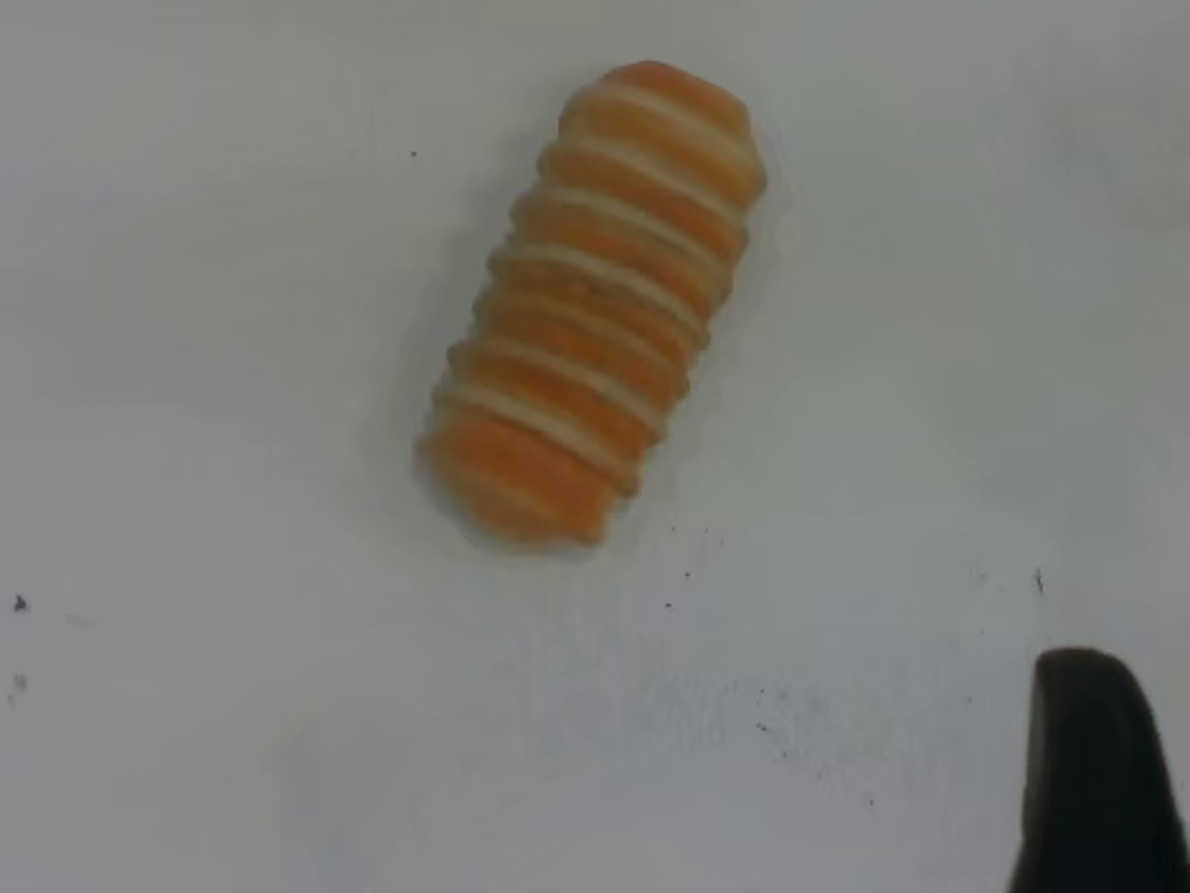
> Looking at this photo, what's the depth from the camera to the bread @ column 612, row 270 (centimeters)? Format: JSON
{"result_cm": 42.0}
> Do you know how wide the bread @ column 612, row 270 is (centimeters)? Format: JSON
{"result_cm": 6.1}
